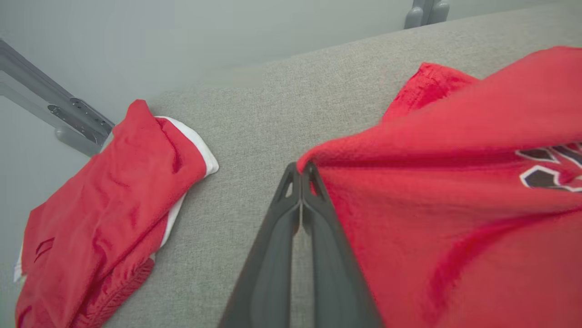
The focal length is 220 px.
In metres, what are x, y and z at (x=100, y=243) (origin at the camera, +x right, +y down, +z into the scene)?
(-0.154, 0.070, 0.173)

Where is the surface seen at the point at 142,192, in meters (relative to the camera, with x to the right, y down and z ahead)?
(-0.140, 0.033, 0.206)

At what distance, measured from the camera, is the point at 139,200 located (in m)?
0.201

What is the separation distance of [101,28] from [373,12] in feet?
2.136

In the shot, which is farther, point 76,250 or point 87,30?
point 87,30

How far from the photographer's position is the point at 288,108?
252 mm

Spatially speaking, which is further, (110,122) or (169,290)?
(110,122)

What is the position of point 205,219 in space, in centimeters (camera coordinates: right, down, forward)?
(-7.8, 5.7, 20.2)

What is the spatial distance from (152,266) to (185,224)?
43mm

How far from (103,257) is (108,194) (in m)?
0.072

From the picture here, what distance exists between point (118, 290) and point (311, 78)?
0.916 feet

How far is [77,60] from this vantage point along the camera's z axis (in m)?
0.555

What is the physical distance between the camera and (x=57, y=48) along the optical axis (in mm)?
520

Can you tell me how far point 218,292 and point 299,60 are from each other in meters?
0.284

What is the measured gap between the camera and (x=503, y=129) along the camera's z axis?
139 mm

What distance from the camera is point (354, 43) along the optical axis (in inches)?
11.94

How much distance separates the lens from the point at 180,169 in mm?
207

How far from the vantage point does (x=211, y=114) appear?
10.95 inches

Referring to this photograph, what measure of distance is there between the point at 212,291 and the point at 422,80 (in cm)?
26.3

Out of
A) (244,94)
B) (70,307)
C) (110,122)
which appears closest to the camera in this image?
(70,307)

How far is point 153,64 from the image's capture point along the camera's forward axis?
1.937ft

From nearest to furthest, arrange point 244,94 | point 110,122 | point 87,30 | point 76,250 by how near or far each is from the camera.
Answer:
1. point 76,250
2. point 244,94
3. point 87,30
4. point 110,122

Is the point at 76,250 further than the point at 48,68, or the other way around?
the point at 48,68
